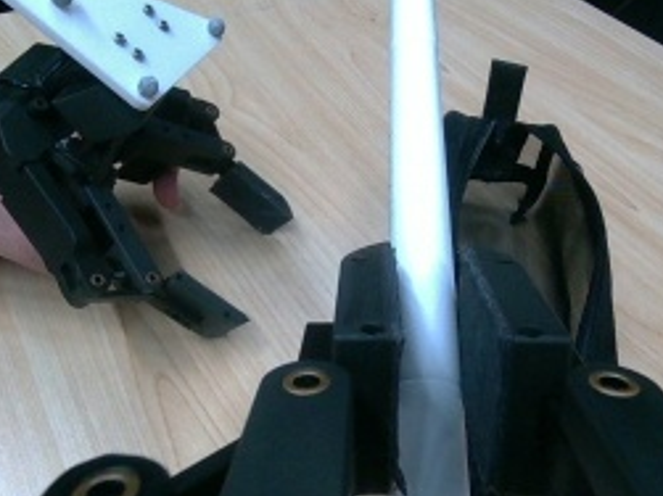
Q: How far does the white tube at pixel (418,217) lie from the point of view of this shot in cm?
A: 12.6 cm
Q: Need depth of pixel (72,67) from the camera. (in cm)
A: 22.1 cm
Q: What distance separates pixel (508,67) from the camera in cm?
A: 28.4 cm
Q: Is pixel (392,447) nearer to the point the photo was taken from than pixel (405,280)? (Y/N)
A: Y
Q: How much distance lies between the white tube at pixel (418,217) and pixel (72,67), point to point in cm?
A: 16.0 cm
